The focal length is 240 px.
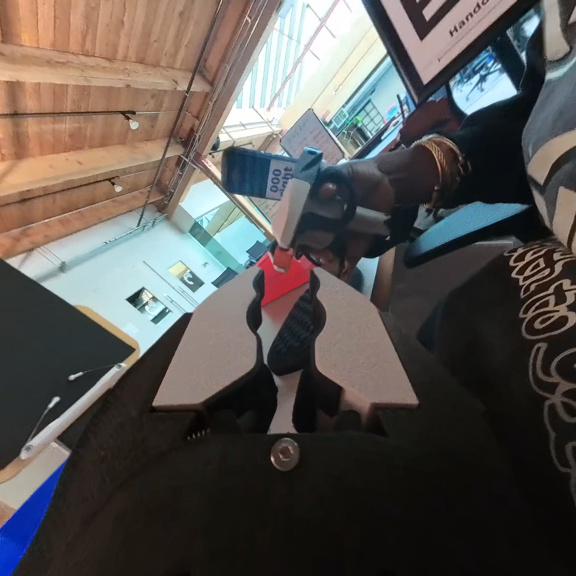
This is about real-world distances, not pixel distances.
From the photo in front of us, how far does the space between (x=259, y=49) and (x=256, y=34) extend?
164mm

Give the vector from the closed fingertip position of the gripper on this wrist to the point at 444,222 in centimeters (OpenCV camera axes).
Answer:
(25.0, -9.4, 24.0)

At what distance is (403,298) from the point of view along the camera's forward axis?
0.869 feet

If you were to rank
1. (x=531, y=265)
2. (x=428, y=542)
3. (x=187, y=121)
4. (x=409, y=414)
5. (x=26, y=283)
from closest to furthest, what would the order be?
(x=428, y=542), (x=409, y=414), (x=531, y=265), (x=26, y=283), (x=187, y=121)

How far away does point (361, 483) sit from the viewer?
0.149ft

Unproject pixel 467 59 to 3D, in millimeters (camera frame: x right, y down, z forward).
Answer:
(296, -375, 397)

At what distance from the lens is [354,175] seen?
0.205 meters

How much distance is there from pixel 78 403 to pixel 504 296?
0.728 metres

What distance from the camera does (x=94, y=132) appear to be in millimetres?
3233

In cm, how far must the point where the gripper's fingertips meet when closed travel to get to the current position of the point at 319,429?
11.5

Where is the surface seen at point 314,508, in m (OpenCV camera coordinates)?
(0.005, 0.039, 0.043)

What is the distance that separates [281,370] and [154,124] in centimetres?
509.1

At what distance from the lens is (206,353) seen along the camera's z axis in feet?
0.250

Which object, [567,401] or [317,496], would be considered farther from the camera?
[567,401]

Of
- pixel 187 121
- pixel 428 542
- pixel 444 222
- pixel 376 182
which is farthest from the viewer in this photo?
pixel 187 121

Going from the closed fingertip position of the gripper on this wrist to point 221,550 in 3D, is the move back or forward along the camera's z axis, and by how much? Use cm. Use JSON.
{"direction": "back", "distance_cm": 10.5}

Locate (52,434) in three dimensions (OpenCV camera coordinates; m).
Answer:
(-0.466, 0.290, 0.479)

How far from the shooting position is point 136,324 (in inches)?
177.76

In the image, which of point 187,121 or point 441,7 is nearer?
point 441,7

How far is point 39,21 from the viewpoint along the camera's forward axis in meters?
2.020

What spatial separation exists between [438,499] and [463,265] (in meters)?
0.293

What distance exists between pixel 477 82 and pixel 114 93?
4832mm

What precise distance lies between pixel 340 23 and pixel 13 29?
498.0 cm

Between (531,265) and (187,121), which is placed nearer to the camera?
(531,265)

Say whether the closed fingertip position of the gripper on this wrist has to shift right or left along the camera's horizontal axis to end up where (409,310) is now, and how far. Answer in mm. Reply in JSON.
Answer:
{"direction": "right", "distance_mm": 121}

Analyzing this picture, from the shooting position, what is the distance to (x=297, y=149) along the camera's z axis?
1440 millimetres

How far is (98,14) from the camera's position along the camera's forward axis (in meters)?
2.284
